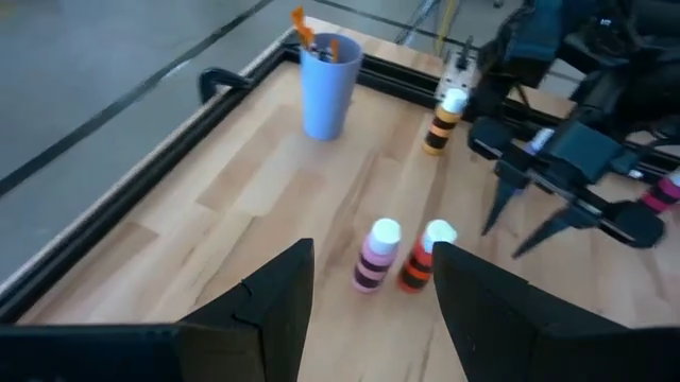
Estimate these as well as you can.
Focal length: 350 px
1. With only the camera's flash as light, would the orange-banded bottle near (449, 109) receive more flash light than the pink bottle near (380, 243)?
no
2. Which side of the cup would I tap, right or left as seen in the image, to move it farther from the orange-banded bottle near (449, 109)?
right
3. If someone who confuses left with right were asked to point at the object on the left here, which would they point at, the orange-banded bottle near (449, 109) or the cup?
the orange-banded bottle
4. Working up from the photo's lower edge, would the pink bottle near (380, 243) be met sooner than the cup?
yes
